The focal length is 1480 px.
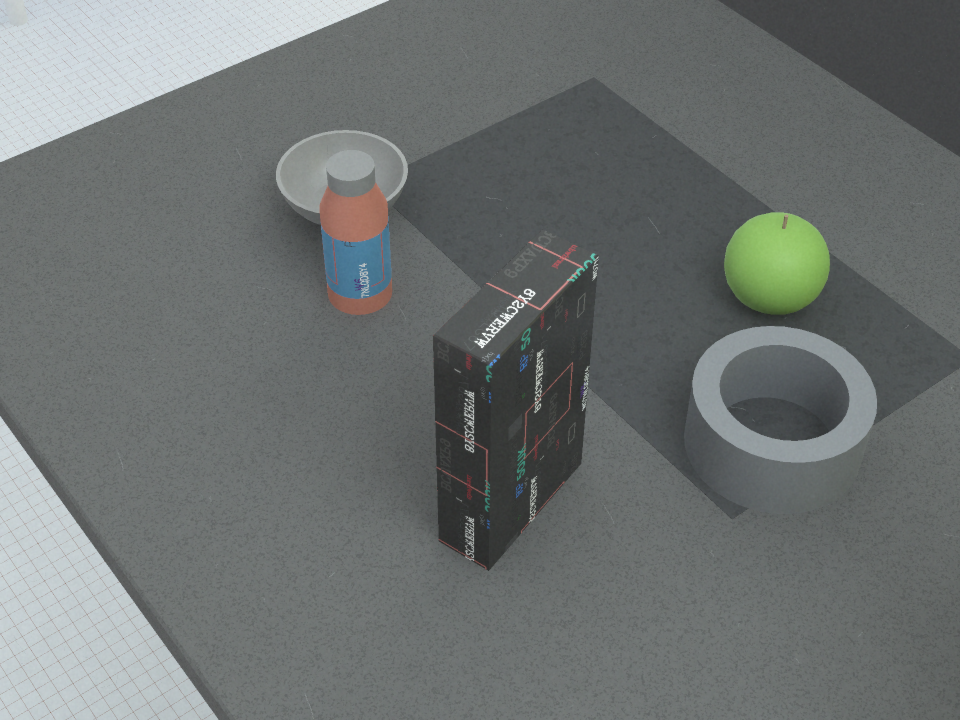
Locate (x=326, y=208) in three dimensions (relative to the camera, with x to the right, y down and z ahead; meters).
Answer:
(-0.096, -0.095, 0.931)

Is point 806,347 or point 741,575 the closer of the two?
point 741,575

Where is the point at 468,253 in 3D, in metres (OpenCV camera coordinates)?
(-0.008, -0.074, 1.024)

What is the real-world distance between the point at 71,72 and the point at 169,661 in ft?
3.411

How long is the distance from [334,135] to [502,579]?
38.2 cm

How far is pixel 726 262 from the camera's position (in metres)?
0.968

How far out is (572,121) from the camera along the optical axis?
1.125 metres

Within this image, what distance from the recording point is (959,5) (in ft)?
4.136

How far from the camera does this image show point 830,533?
862mm

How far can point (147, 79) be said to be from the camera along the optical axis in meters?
2.175

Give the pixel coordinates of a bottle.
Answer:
(355, 235)

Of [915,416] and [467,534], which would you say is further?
[915,416]

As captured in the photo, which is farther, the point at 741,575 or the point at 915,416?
the point at 915,416

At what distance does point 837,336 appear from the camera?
971 millimetres

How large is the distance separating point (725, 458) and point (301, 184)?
15.01 inches

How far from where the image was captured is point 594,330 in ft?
3.195

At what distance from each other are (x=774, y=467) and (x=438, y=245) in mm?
306

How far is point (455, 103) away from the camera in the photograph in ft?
3.741
